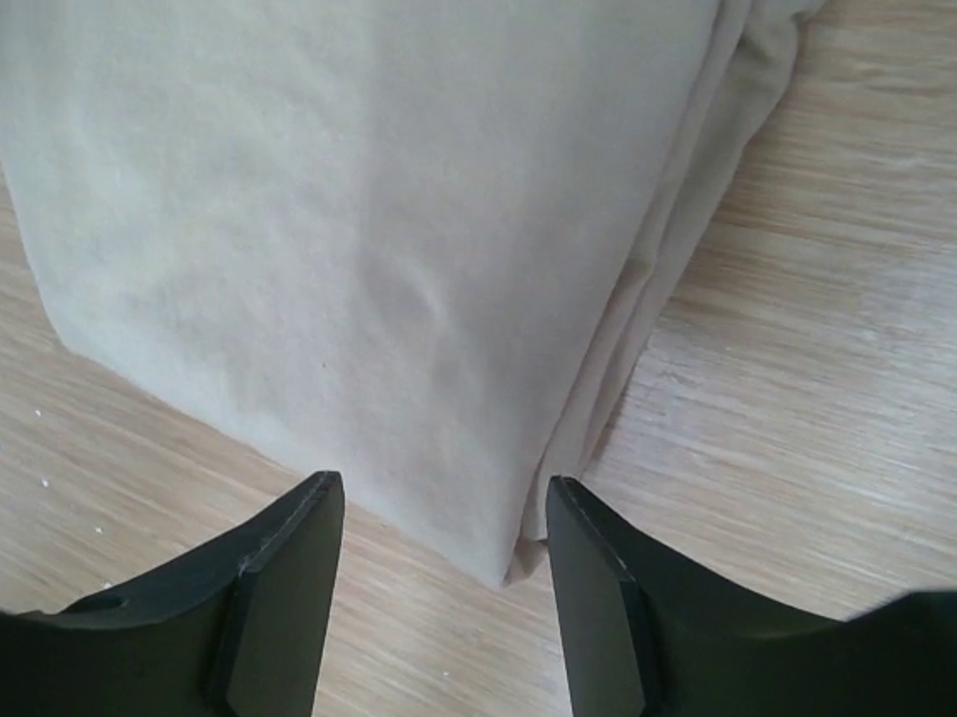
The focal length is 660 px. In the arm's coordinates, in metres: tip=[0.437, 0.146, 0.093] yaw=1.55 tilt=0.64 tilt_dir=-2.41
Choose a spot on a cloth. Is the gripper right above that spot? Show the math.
Cloth: pixel (385, 236)
Going straight down, the gripper lands at: (553, 372)
Gap right in the picture ≈ -0.043 m
Gap up in the picture ≈ 0.044 m
Picture right, in the arm's axes = (cos(yaw), sin(yaw)) = (cos(1.55), sin(1.55)) = (0.021, 1.000)
Picture up, in the arm's axes = (-sin(yaw), cos(yaw)) = (-1.000, 0.021)
Move = gap right × picture right + gap up × picture up = -0.043 × (0.021, 1.000) + 0.044 × (-1.000, 0.021) = (-0.045, -0.042) m
Goal = tip + move = (0.437, 0.146) + (-0.045, -0.042) = (0.392, 0.104) m
Length of the move = √((-0.045)² + (-0.042)²) = 0.062 m
Lined up (within 0.02 m)? 0.062 ≥ 0.02, so no
